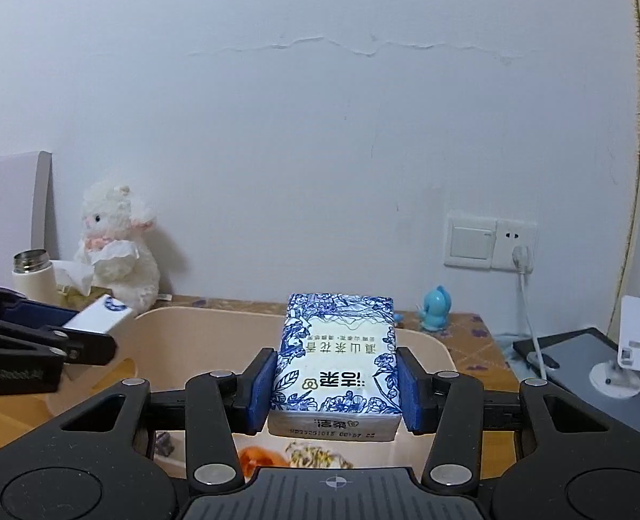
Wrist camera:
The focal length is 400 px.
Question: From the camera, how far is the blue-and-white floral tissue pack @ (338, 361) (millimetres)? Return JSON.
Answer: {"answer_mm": 129}

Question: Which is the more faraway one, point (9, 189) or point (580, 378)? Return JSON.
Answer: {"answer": "point (9, 189)"}

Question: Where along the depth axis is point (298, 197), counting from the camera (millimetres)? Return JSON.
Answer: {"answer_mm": 661}

